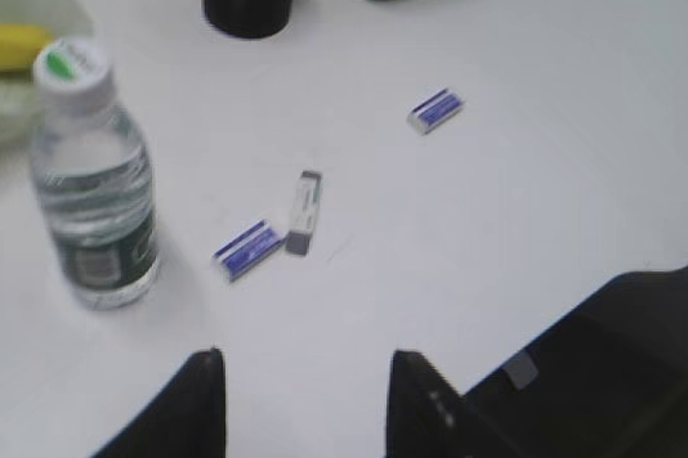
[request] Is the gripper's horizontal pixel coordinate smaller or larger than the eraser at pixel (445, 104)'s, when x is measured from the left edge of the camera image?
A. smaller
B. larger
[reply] A
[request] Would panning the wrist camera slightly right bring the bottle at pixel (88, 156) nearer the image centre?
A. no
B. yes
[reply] A
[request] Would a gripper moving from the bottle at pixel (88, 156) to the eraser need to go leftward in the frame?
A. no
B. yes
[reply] A
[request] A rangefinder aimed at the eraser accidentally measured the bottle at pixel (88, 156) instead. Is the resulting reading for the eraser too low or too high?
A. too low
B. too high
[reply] A
